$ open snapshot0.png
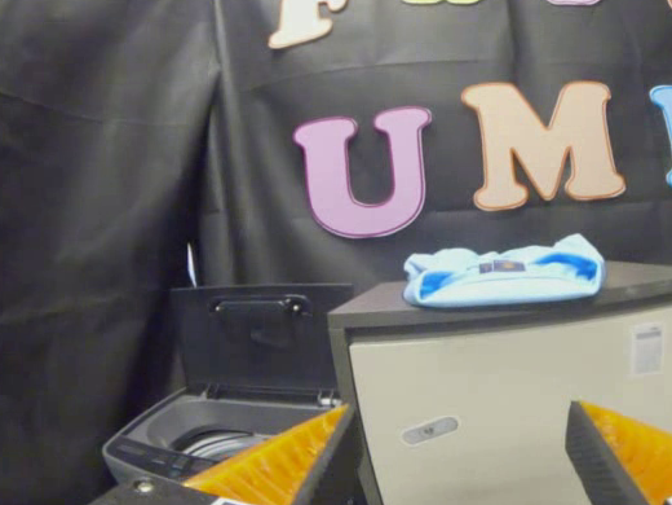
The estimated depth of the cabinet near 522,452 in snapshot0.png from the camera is 33.3 centimeters.
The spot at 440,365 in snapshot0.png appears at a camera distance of 34.9 centimeters.
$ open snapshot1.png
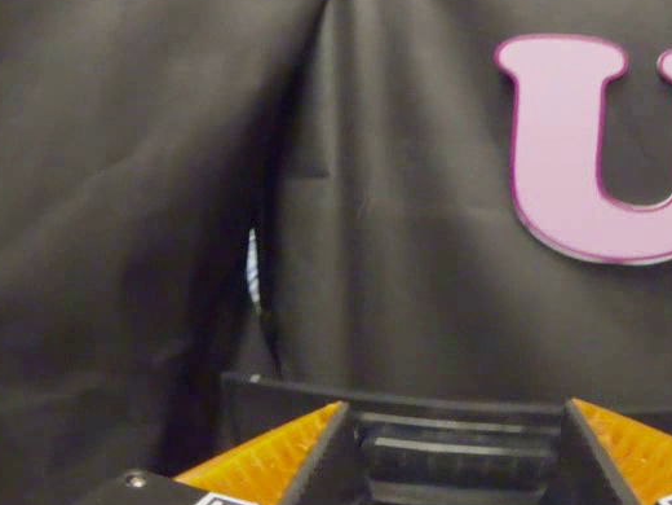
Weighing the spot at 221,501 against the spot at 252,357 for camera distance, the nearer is the spot at 221,501.
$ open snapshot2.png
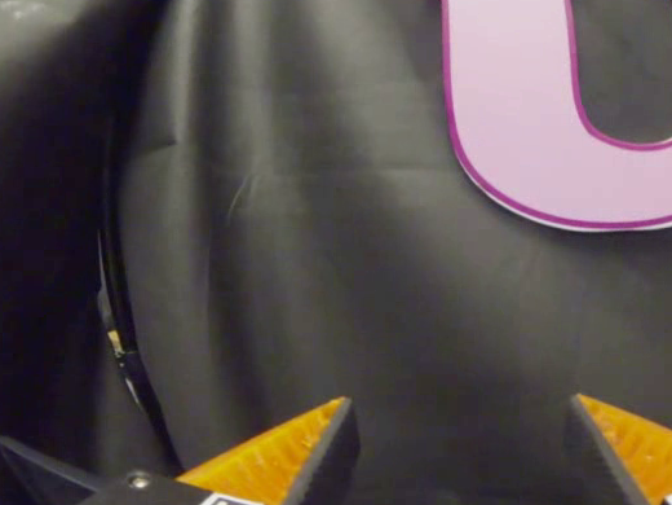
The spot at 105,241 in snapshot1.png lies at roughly 27.0 centimeters from the camera.
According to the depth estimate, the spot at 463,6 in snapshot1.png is 43.2 centimeters from the camera.
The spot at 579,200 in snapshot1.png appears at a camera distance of 41.1 centimeters.
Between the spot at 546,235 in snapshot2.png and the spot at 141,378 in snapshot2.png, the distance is 36.7 centimeters.
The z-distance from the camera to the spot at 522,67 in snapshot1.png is 40.7 centimeters.
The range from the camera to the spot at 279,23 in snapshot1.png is 39.4 centimeters.
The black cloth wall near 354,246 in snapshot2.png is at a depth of 33.0 centimeters.
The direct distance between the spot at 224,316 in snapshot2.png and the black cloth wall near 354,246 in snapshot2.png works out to 12.0 centimeters.
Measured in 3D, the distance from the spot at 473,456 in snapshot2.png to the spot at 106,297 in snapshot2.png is 35.8 centimeters.
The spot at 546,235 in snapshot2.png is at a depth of 28.6 centimeters.
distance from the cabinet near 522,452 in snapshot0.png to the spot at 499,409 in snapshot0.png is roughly 6.2 centimeters
